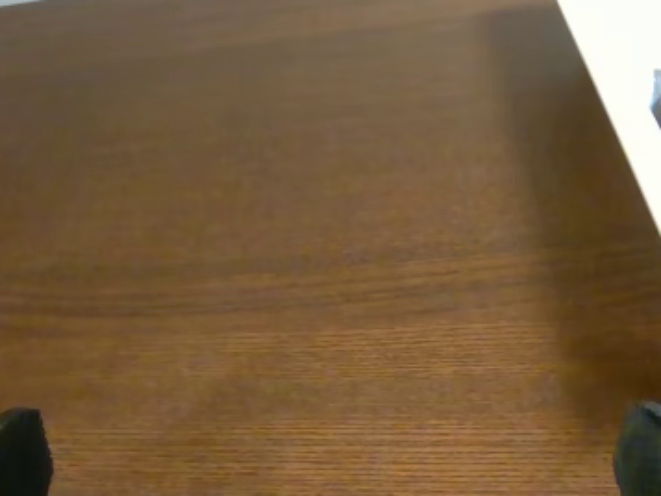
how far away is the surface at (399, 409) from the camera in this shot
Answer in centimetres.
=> ~24 cm
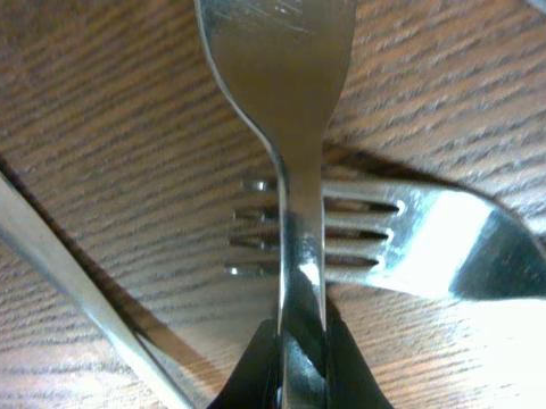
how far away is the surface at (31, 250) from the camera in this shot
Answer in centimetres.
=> ~10 cm
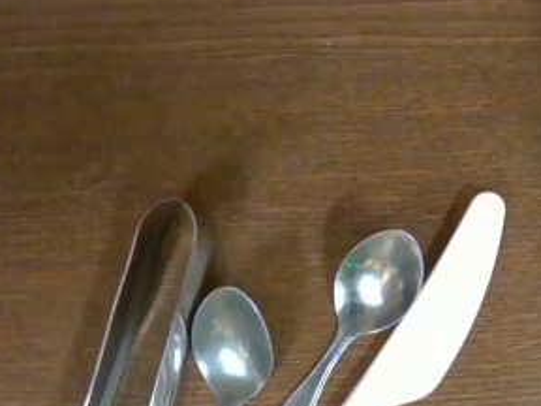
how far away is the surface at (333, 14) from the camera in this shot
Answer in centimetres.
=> ~23 cm
